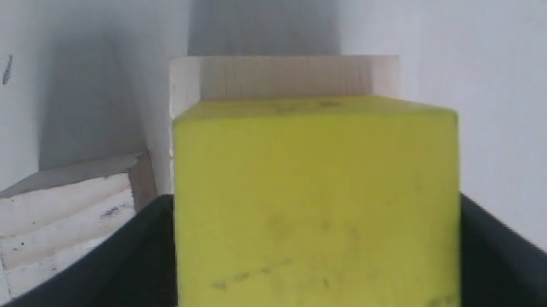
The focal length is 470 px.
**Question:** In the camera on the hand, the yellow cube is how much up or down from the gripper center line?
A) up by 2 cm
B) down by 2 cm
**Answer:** A)

